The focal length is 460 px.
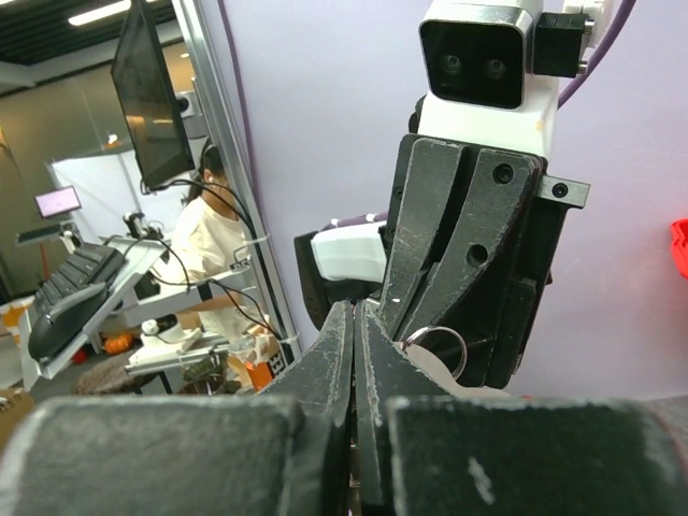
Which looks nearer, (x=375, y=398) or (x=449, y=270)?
(x=375, y=398)

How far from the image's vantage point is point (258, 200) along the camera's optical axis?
741mm

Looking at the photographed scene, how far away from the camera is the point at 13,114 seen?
15.161ft

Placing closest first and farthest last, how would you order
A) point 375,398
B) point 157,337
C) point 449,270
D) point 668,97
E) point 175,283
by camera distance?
point 375,398, point 449,270, point 668,97, point 175,283, point 157,337

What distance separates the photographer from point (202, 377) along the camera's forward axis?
3.144ft

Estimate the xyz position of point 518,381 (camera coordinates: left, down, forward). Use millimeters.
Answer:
(-289, 203, 752)

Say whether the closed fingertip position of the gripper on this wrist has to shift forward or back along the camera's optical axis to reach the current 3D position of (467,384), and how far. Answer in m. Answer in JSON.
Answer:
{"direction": "forward", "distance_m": 0.044}

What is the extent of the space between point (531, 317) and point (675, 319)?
64.3cm

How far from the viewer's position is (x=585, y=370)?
0.725 meters

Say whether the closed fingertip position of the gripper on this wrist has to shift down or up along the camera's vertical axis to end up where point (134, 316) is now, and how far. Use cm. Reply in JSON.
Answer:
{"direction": "down", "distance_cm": 7.0}

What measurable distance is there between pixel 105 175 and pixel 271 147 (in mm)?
3946

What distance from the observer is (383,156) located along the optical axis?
0.689 m

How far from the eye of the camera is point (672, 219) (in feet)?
2.105

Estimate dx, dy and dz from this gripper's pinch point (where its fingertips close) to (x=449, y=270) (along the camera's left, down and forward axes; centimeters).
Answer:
(-3.5, -1.3, 1.9)

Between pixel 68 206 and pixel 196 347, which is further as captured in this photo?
pixel 68 206

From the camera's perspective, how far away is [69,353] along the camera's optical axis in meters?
0.491

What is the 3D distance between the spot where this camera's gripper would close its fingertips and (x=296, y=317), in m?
0.631

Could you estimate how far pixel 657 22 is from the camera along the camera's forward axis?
1.905 ft

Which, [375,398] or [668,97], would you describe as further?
[668,97]

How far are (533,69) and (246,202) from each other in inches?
22.78

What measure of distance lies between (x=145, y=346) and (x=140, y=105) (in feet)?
2.778

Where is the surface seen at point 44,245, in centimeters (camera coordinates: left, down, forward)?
(296.0, -12.3, 466.3)

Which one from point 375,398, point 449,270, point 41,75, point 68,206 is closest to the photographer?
point 375,398

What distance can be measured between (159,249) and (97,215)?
408.7 cm

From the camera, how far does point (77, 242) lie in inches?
149.10

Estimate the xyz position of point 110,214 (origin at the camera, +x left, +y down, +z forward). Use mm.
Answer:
(2048, -383, 4127)

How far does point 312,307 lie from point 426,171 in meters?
0.398
